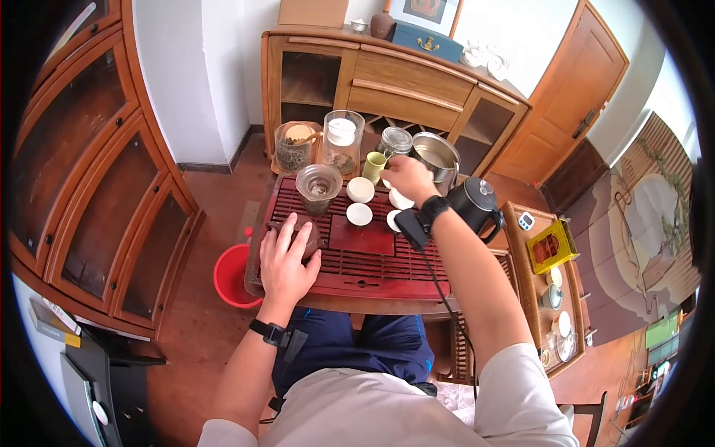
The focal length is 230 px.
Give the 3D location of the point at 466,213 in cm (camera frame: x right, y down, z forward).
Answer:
(27.1, -0.7, 52.2)

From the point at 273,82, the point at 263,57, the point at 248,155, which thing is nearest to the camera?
the point at 263,57

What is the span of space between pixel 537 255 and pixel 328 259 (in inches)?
28.11

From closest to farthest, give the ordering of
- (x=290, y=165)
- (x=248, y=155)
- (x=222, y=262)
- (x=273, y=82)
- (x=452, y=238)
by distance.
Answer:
(x=452, y=238) < (x=290, y=165) < (x=222, y=262) < (x=273, y=82) < (x=248, y=155)

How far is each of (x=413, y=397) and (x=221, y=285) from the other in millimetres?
661

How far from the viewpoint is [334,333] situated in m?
0.52

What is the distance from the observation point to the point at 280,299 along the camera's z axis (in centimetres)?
34.9

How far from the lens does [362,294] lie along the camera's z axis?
422mm

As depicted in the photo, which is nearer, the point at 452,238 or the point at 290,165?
the point at 452,238

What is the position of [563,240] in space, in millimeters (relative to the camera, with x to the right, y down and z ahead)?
(658, 78, 504)

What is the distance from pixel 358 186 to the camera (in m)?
0.51

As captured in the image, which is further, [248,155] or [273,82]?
[248,155]

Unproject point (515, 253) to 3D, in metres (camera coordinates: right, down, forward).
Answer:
(0.542, 0.128, 0.636)

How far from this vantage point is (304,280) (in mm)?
373

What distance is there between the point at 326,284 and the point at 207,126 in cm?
114.2

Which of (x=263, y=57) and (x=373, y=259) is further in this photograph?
(x=263, y=57)

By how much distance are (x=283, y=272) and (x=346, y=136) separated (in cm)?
43.1

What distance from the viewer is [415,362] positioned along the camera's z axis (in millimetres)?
448

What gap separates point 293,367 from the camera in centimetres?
42.1

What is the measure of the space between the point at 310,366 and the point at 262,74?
1110 millimetres

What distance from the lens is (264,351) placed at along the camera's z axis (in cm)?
29.6

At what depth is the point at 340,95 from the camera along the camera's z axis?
0.95 meters

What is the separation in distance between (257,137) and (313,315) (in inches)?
55.23
